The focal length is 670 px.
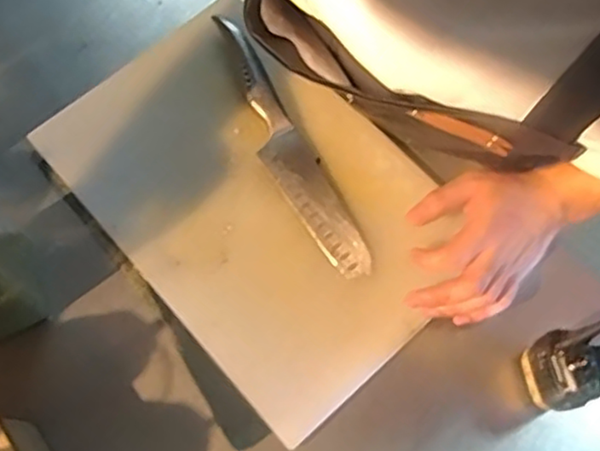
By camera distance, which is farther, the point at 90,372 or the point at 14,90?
the point at 14,90

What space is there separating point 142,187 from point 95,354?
0.16 metres

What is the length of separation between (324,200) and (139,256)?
178 mm

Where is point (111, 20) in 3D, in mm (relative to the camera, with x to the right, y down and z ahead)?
(-203, -221, 707)

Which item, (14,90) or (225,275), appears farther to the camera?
(14,90)

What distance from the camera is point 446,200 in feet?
1.88

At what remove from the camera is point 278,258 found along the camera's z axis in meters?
0.61

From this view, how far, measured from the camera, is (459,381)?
58.2 centimetres

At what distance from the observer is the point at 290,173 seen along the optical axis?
629 mm

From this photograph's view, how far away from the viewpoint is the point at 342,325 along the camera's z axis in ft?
1.93

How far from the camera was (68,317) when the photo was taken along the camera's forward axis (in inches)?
23.72

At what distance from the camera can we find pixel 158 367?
0.58 metres

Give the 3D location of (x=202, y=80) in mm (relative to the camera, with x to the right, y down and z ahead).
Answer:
(-99, -147, 670)

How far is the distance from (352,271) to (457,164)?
5.72 inches

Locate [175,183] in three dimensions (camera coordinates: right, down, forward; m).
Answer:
(-0.119, -0.040, 0.637)

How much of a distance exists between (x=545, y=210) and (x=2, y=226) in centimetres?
49.2

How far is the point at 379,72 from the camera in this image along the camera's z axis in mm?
350

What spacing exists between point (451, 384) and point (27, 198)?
1.413ft

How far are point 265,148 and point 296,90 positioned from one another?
65mm

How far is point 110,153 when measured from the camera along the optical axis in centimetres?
63.7
